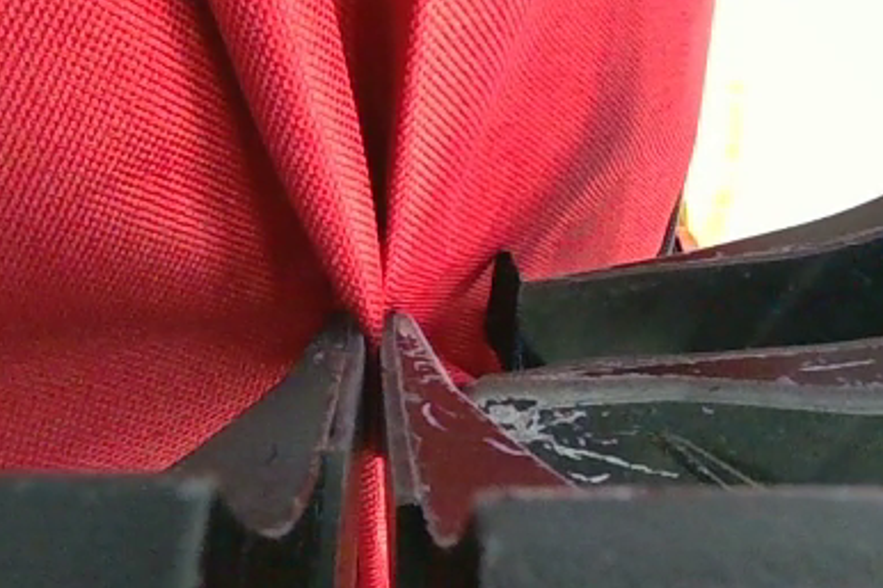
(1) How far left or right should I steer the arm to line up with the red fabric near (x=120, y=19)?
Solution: Left 2.9 cm
